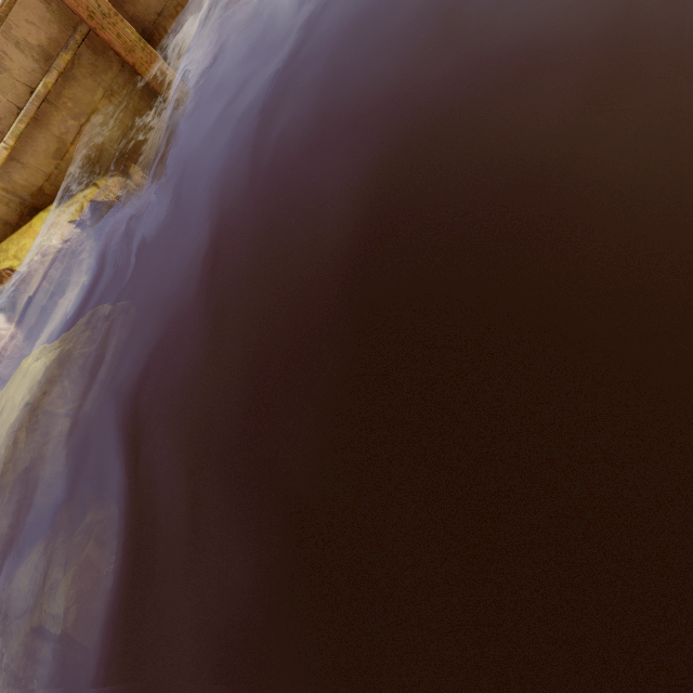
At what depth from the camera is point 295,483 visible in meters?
2.34

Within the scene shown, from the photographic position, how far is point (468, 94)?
2748 mm

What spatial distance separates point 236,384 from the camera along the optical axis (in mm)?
3039

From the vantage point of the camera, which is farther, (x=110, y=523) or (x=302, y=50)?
(x=302, y=50)

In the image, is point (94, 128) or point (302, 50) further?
point (94, 128)

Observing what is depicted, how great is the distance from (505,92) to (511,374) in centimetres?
216

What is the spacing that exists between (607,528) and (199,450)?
2.82m

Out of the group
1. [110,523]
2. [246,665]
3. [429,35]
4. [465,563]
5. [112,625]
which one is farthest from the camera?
[429,35]

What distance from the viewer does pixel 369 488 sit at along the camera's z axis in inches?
80.4

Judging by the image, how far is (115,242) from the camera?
20.1ft

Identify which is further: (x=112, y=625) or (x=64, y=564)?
(x=64, y=564)

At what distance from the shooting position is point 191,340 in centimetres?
371

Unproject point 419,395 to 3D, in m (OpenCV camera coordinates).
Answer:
(0.44, 0.30, 2.08)

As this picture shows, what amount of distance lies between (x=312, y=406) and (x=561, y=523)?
1.58 meters

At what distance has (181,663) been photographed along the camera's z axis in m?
2.33

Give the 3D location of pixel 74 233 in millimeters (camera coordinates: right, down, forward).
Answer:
(-4458, -1852, 5672)

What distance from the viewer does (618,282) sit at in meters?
1.72

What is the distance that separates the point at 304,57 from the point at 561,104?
3889mm

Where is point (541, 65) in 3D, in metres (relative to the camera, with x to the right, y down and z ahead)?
(1.38, -1.99, 2.45)

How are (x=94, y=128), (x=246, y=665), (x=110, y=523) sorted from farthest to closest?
(x=94, y=128) > (x=110, y=523) > (x=246, y=665)

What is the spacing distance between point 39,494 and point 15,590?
2.84 feet

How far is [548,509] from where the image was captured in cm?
155

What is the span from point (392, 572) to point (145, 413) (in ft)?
10.1
